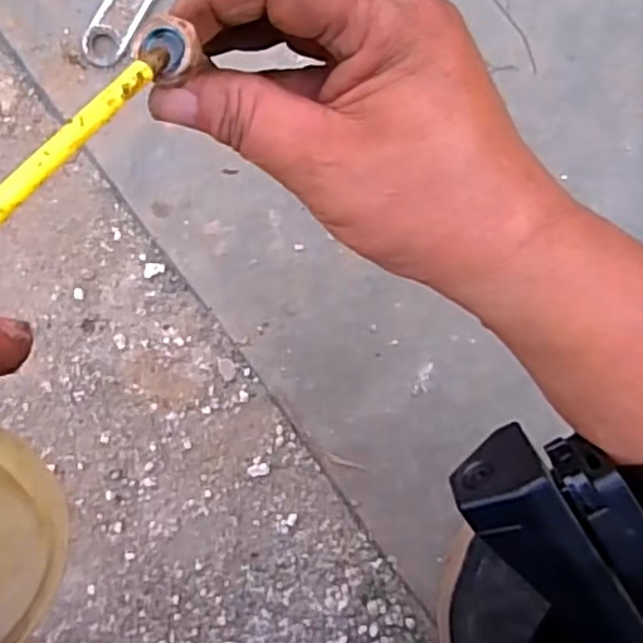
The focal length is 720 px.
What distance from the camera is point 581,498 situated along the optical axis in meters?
0.227

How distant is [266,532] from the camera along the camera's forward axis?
24.00 inches

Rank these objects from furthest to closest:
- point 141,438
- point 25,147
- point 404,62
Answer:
point 141,438 > point 25,147 > point 404,62

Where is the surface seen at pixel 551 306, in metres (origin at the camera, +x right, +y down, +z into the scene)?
(0.067, -0.006, 0.213)

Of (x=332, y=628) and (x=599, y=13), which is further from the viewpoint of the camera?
(x=332, y=628)

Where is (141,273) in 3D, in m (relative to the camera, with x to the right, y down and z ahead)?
(-0.141, -0.040, 0.561)

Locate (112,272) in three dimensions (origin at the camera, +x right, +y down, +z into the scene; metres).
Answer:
(-0.163, -0.040, 0.559)

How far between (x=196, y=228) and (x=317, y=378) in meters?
0.153

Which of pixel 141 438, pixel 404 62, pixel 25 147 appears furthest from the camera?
pixel 141 438

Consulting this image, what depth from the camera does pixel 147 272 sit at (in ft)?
1.839

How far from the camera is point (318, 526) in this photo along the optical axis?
24.18 inches

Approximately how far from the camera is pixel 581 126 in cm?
58.2

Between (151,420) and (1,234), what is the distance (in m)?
0.185

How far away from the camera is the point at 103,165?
53.5 centimetres

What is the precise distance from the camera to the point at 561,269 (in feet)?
0.687

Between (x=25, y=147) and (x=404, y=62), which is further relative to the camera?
(x=25, y=147)

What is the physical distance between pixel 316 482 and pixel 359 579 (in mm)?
89

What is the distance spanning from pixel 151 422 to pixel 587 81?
449 mm

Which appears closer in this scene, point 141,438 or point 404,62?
point 404,62

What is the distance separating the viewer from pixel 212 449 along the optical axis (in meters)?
0.596

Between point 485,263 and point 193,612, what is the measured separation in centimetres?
49.5

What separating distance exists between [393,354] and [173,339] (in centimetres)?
17.4

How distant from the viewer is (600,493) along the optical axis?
0.737 ft
